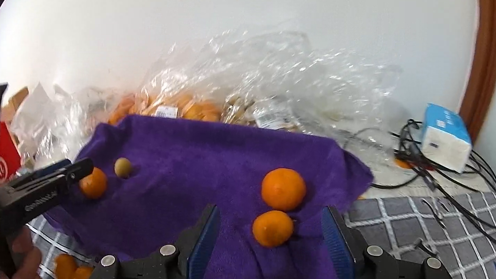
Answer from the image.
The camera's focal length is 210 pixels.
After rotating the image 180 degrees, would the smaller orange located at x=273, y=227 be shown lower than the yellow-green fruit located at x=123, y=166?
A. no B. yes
A
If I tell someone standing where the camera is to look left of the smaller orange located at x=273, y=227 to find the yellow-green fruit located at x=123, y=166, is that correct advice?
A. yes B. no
A
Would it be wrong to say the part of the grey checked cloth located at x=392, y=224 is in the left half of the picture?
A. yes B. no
A
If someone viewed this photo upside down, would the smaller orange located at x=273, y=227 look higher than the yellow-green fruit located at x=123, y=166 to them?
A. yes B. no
A
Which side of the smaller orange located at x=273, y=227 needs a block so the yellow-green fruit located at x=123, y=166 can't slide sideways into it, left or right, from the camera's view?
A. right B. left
B
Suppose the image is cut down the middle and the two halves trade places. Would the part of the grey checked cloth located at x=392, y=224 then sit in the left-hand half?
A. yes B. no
A
